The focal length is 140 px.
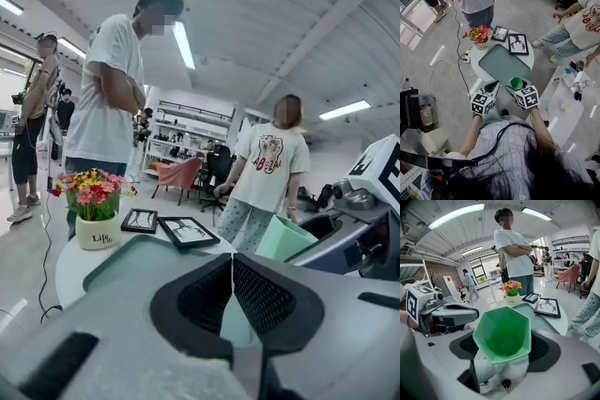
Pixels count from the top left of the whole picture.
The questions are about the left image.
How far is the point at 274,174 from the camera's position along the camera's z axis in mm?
864

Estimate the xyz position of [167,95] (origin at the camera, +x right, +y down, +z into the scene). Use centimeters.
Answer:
(-120.5, -336.1, 398.5)

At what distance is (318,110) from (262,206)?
344.7 centimetres

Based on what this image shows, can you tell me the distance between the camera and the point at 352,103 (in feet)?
3.608

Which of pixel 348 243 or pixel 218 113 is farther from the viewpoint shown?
pixel 218 113

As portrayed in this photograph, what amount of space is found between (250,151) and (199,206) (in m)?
1.734

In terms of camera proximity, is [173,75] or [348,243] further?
[173,75]

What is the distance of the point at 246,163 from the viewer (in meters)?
0.995

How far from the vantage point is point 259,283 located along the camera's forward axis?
0.237 feet

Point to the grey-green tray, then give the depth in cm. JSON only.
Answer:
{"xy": [133, 260], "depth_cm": 33.8}

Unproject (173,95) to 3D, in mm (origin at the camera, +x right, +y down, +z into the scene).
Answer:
(-1010, -3339, 3955)

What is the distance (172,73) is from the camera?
108.04 inches

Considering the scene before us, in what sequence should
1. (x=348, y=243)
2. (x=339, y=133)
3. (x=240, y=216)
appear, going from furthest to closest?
1. (x=339, y=133)
2. (x=240, y=216)
3. (x=348, y=243)

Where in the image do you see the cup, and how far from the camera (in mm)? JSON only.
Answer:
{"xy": [286, 239], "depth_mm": 112}

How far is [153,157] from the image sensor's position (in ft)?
11.899

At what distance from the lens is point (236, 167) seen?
41.64 inches

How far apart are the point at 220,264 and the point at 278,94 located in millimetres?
3812

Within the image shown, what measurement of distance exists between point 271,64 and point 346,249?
10.040ft

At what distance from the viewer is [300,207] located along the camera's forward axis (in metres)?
4.032
